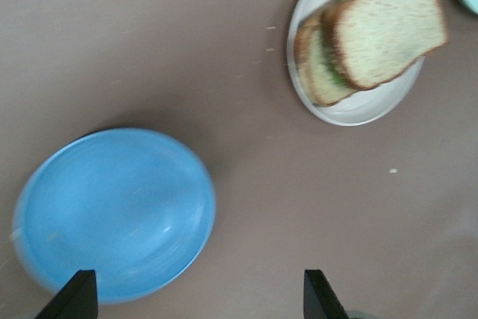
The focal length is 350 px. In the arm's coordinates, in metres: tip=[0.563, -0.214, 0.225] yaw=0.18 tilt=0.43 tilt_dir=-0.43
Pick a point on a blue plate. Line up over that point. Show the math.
Blue plate: at (119, 206)
Going straight down, the gripper lands at: (137, 141)
Error right in the picture ≈ -0.026 m
Error up in the picture ≈ -0.072 m
Picture right, in the arm's axes = (cos(yaw), sin(yaw)) = (cos(0.18), sin(0.18)) = (0.984, 0.179)
Picture up, in the arm's axes = (-sin(yaw), cos(yaw)) = (-0.179, 0.984)
Move = error right × picture right + error up × picture up = -0.026 × (0.984, 0.179) + (-0.072) × (-0.179, 0.984) = (-0.013, -0.076) m
New position = tip + move = (0.563, -0.214) + (-0.013, -0.076) = (0.550, -0.290) m
Length of the move = √((-0.013)² + (-0.076)²) = 0.077 m
Lined up before moving (within 0.02 m)? 0.077 ≥ 0.02, so no
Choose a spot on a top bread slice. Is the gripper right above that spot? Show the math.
Top bread slice: at (387, 23)
Going straight down, the gripper lands at: (137, 141)
Error right in the picture ≈ 0.272 m
Error up in the picture ≈ 0.111 m
Picture right, in the arm's axes = (cos(yaw), sin(yaw)) = (cos(0.18), sin(0.18)) = (0.984, 0.179)
Picture up, in the arm's axes = (-sin(yaw), cos(yaw)) = (-0.179, 0.984)
Move = error right × picture right + error up × picture up = 0.272 × (0.984, 0.179) + 0.111 × (-0.179, 0.984) = (0.248, 0.158) m
New position = tip + move = (0.563, -0.214) + (0.248, 0.158) = (0.811, -0.056) m
Length of the move = √(0.248² + 0.158²) = 0.294 m
Lined up (within 0.02 m)? 0.294 ≥ 0.02, so no
